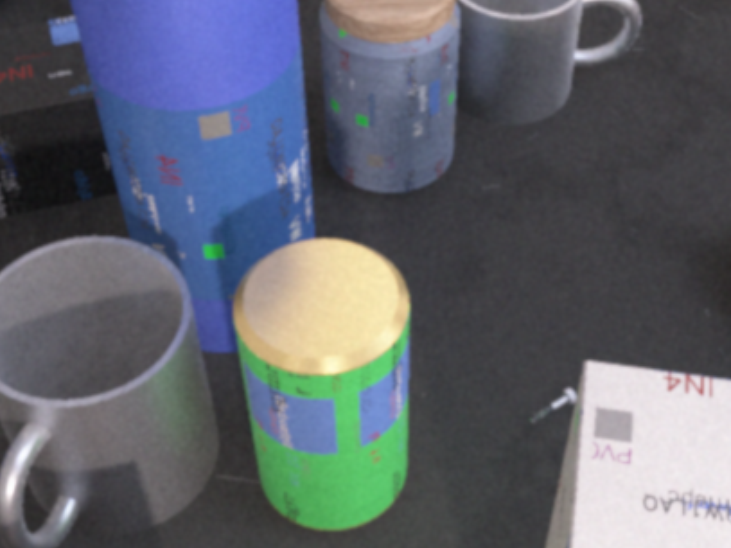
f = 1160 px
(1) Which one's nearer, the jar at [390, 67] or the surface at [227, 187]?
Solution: Should be the surface at [227, 187].
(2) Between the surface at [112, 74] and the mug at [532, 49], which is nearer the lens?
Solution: The surface at [112, 74] sits closer.
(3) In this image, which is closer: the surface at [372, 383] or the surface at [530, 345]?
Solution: Closer: the surface at [372, 383]
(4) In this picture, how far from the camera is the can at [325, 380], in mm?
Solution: It's 419 mm away.
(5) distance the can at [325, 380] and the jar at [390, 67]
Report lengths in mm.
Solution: Approximately 207 mm.
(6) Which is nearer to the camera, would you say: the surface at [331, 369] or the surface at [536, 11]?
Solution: The surface at [331, 369], by the look of it.
